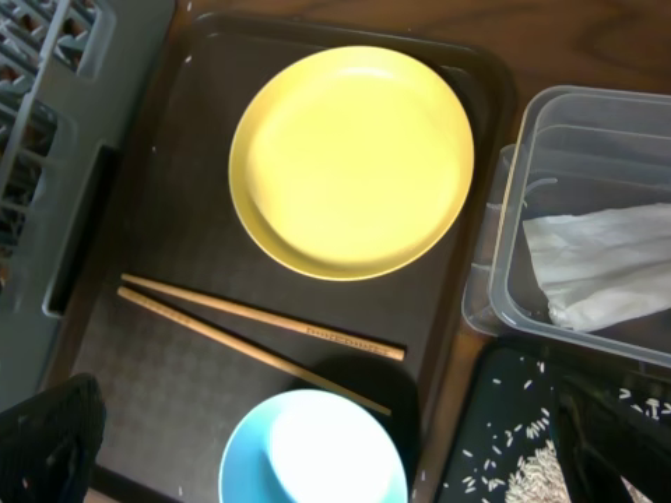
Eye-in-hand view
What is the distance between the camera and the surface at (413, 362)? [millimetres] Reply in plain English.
It's roughly 327 mm from the lens.
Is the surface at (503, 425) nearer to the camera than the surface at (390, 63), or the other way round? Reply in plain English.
Going with the surface at (503, 425).
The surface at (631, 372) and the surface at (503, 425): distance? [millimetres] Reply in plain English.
Roughly 89 mm in a straight line.
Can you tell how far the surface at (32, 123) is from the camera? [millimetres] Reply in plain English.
The camera is 315 mm from the surface at (32, 123).
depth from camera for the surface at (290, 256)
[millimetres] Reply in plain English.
Close to 351 mm.
